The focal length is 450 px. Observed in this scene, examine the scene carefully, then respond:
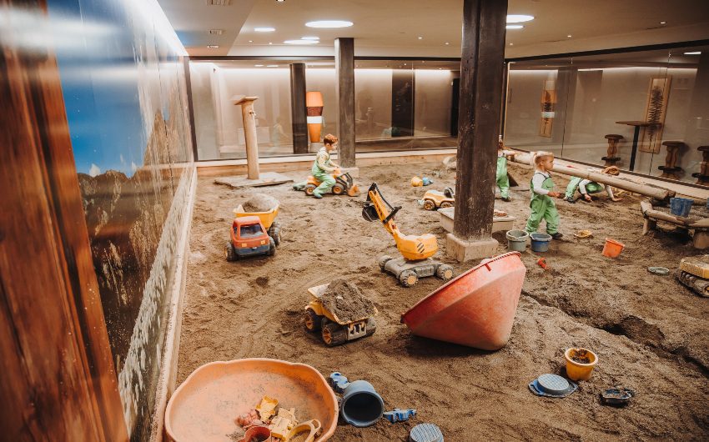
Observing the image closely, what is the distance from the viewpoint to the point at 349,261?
628 cm

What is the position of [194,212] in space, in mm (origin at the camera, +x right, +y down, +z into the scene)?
(-3165, -174, 8930)

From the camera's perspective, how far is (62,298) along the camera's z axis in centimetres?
116

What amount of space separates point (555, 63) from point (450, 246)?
1079 cm

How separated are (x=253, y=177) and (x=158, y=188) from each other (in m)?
8.06

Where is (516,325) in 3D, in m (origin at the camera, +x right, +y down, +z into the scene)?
(1.60, 1.03, 4.44)

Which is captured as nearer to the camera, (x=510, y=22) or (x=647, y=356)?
(x=647, y=356)

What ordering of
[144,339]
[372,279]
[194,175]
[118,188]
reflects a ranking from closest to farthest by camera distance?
[118,188] → [144,339] → [372,279] → [194,175]

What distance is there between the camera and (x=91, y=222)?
62.7 inches

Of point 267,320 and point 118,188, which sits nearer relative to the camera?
point 118,188

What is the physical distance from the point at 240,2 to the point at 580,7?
5422 mm

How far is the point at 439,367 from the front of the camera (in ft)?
12.7

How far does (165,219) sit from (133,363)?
244cm

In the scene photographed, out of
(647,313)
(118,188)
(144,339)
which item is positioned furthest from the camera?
(647,313)

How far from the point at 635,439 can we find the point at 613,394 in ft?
1.33

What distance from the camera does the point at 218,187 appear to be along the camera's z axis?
11.5 meters

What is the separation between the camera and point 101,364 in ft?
4.79

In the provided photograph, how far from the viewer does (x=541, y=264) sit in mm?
5902

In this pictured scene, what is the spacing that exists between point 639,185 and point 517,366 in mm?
5437

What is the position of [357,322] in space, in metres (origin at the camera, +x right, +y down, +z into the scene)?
(0.03, 0.94, 4.18)

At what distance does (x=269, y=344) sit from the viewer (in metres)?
4.23

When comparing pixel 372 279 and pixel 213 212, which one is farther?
pixel 213 212

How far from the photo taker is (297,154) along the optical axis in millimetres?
14656
